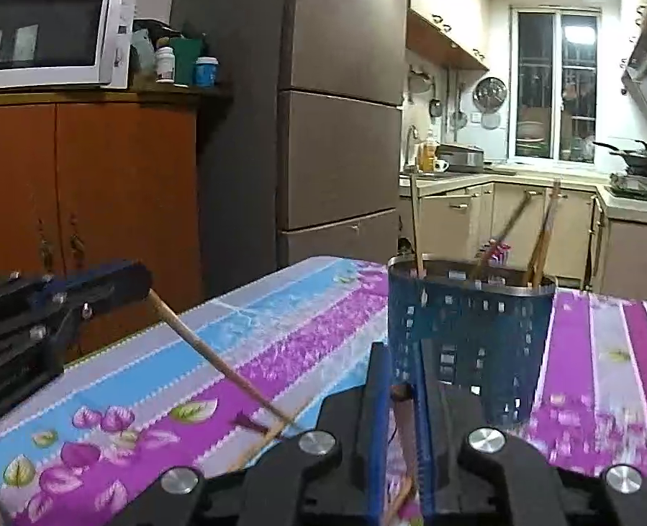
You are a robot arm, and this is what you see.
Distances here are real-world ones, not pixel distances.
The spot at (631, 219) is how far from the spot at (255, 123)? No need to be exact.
138 centimeters
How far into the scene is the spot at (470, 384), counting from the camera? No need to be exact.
37 centimeters
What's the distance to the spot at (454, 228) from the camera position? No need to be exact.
206 centimeters
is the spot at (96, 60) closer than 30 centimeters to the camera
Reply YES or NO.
NO
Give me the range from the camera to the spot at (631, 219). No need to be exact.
137 centimeters
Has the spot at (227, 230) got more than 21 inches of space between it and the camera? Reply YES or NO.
YES
